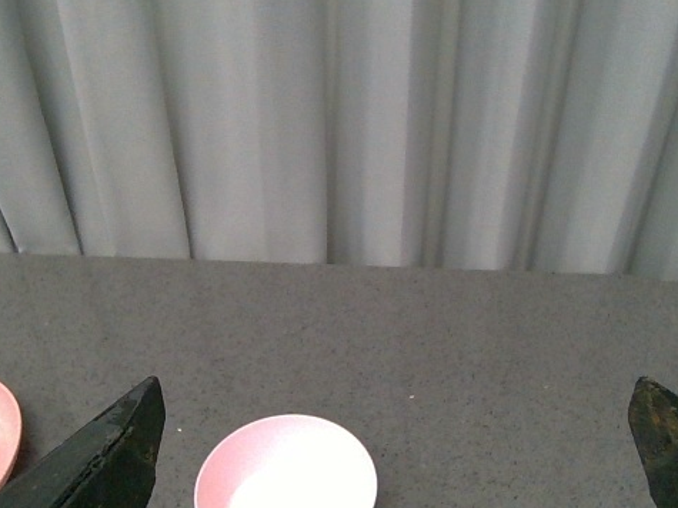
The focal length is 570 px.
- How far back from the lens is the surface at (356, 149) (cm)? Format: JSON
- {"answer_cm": 67.4}
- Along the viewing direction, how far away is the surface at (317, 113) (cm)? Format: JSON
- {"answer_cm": 64.2}
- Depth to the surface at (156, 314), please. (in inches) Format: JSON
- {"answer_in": 24.5}
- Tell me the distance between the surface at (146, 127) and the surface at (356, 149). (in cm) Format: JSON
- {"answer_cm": 23.9}
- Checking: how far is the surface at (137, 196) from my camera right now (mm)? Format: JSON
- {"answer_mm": 680}
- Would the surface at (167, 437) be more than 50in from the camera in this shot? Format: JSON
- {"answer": false}
